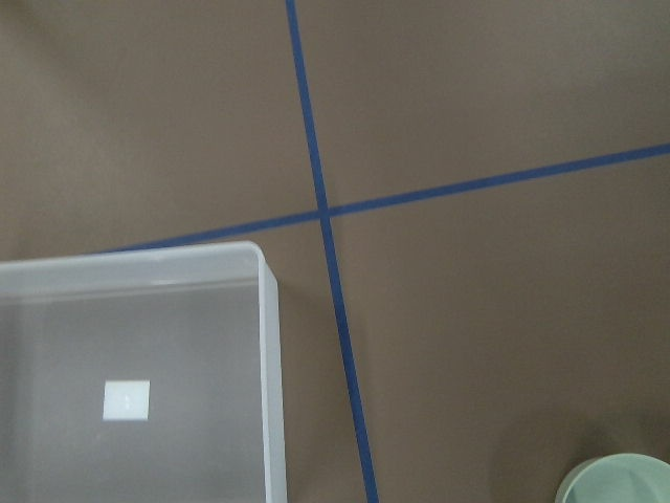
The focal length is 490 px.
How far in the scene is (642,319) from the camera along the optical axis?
1.461 feet

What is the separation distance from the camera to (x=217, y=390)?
46.3cm

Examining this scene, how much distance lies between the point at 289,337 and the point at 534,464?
246mm

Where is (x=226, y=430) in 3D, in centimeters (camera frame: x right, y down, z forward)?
(-10.2, 16.4, 45.4)

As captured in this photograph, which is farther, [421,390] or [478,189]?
[478,189]

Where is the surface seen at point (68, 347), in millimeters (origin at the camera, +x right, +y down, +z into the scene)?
(-266, 92, 484)

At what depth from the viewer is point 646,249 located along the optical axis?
458 millimetres

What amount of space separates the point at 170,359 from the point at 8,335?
0.568 feet

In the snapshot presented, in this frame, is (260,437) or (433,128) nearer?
(260,437)

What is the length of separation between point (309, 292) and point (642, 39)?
16.96 inches

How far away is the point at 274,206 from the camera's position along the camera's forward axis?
1.635ft

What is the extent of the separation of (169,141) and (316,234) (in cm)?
19.2

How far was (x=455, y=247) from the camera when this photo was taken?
0.473 meters

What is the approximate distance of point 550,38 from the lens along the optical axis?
509 millimetres

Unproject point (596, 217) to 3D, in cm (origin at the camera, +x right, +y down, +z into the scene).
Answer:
(25.1, -3.6, 46.8)

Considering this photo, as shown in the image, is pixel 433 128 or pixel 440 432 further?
pixel 433 128

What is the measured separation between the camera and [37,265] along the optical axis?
1.310 feet

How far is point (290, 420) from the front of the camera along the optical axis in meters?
0.452

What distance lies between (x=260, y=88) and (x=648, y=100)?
0.399 meters

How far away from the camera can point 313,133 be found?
511 mm

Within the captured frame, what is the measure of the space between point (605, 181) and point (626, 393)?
19.9 cm
